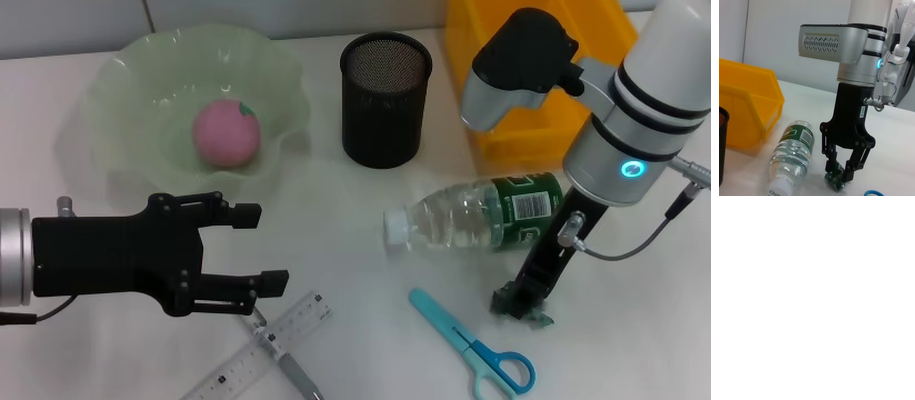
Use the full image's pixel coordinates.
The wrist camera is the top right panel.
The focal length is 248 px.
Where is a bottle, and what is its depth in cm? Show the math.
Pixel: (790, 157)
Edges: (772, 154), (809, 164)
Apparent size = sqrt((809 - 772)^2 + (164 - 154)^2) = 38 px
Real size ≈ 5.7 cm
Depth = focal length * real size / apparent size = 248 * 5.7 / 38 = 37.2 cm
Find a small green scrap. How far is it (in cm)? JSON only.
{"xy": [834, 180], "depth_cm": 38.9}
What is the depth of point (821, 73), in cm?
84.9
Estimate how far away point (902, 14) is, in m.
1.796
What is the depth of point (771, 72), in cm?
51.6
